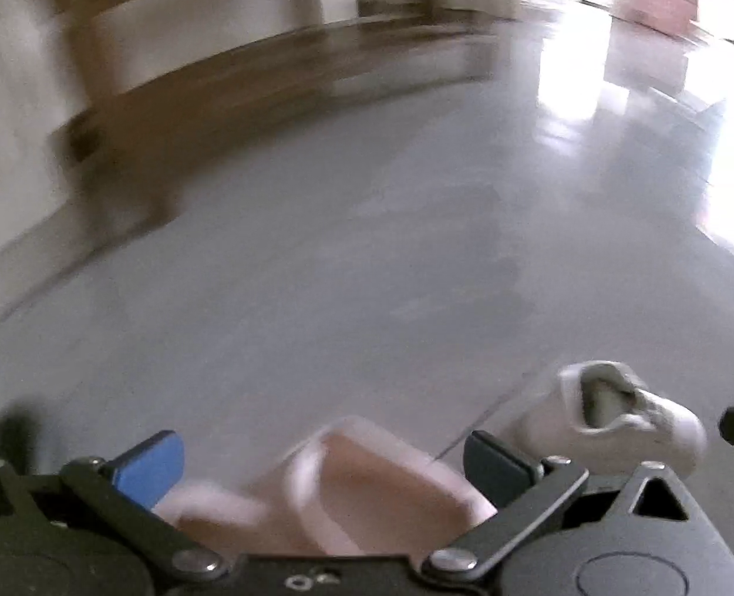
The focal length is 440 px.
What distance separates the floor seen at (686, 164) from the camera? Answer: Depth: 537 mm.
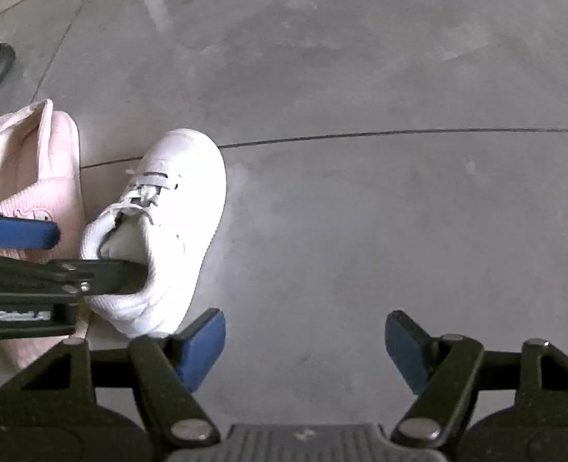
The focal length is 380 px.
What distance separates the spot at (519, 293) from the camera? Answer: Depth: 211 mm.
